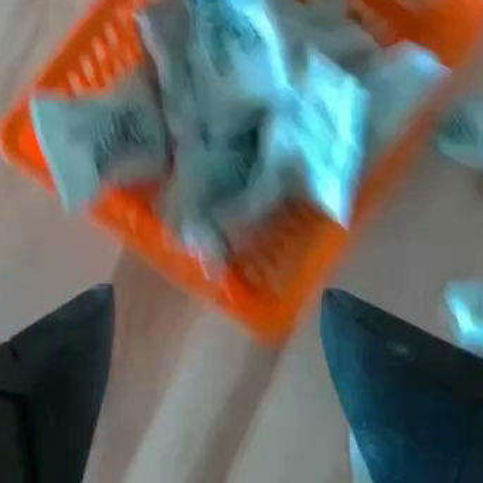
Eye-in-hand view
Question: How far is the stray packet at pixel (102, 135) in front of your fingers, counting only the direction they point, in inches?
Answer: 2.0 inches

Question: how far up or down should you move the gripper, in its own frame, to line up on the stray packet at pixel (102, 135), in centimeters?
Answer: 3.4 centimeters up

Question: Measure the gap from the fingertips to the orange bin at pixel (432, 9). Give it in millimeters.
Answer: 156 millimeters

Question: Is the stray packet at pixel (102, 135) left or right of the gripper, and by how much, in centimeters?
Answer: 3.6 centimeters to the left

